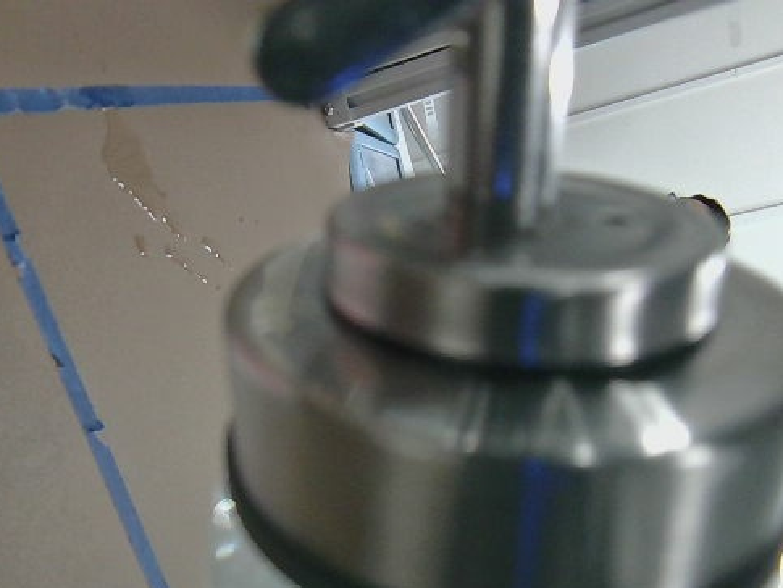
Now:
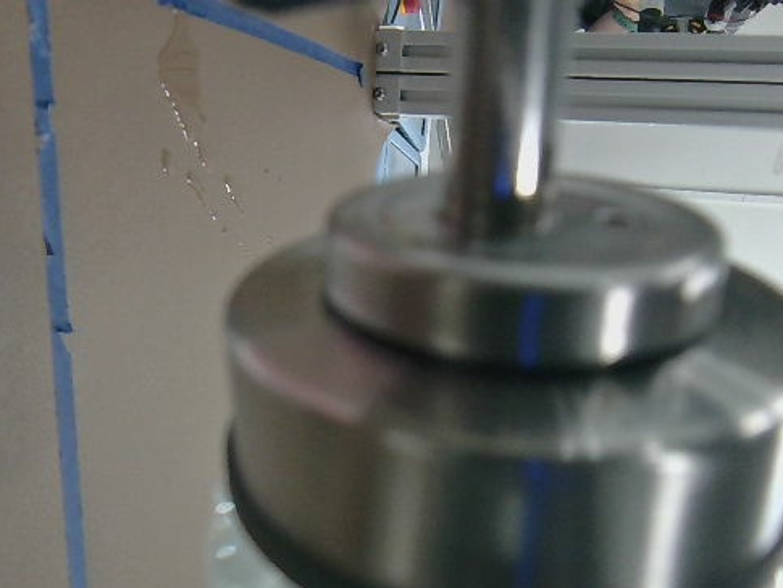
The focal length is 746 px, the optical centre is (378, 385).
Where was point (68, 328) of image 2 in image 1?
[99, 425]
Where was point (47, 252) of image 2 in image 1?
[58, 365]
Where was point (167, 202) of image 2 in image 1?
[154, 282]
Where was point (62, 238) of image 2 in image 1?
[67, 348]
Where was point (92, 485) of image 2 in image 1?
[170, 558]
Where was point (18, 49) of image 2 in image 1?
out of view
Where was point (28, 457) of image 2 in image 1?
[101, 551]
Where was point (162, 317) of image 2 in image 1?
[184, 386]
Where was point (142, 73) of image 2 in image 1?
[92, 176]
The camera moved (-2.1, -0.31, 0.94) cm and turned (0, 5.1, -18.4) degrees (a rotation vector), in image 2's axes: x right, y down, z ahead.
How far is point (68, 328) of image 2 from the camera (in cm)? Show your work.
Same point in image 1: (99, 425)
Lens distortion: small
With the camera's turn undone = (99, 425) rotated by (0, -5.1, 18.4) degrees = (23, 322)
Parallax in x = 23 - 68 = -45 px
Pixels from centre = 23 - 378 = -355 px
Depth = (focal length * move right - pixels from centre * move ahead) / parallax = (746 * (-2.1) - (-355) * 0.94) / (-45) = (-1566.6 - (-333.7)) / (-45) = -1232.9 / (-45) = 27.4 cm
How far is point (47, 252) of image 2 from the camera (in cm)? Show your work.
Same point in image 1: (58, 365)
Lens distortion: small
With the camera's turn undone = (58, 365) rotated by (0, -5.1, 18.4) degrees = (1, 249)
Parallax in x = 1 - 47 = -46 px
Pixels from centre = 1 - 378 = -377 px
Depth = (focal length * move right - pixels from centre * move ahead) / parallax = (746 * (-2.1) - (-377) * 0.94) / (-46) = (-1566.6 - (-354.38)) / (-46) = -1212.22 / (-46) = 26.4 cm
